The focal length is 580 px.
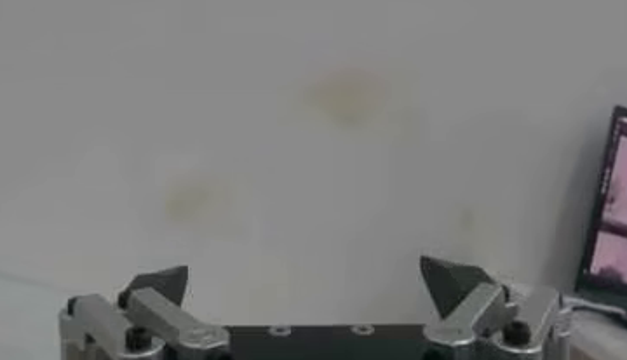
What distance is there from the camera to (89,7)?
656mm

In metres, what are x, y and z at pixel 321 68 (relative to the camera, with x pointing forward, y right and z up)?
(0.709, 0.009, 0.139)

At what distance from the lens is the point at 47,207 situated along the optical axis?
2.178ft

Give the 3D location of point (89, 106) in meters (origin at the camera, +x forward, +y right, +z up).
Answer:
(0.677, -0.272, 0.089)

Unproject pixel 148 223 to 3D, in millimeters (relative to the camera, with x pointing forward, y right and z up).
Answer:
(691, -200, -52)

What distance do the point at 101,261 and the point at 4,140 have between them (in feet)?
0.601

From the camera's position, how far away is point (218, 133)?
2.276ft

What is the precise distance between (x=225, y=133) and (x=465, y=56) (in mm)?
326

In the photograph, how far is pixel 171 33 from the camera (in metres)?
0.669

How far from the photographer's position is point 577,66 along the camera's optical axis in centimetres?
78.6

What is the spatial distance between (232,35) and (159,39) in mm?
88

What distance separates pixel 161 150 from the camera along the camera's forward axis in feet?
2.242

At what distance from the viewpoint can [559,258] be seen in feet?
2.719

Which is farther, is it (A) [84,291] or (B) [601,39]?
(B) [601,39]

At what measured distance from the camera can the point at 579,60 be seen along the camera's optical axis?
78.5 centimetres

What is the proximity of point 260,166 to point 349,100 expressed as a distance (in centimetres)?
13.9

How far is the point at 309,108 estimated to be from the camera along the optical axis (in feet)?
2.340

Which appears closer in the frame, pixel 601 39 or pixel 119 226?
pixel 119 226

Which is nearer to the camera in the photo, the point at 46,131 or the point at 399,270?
the point at 46,131

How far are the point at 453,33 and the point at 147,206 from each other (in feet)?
1.455

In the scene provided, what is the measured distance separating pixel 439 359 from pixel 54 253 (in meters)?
0.618
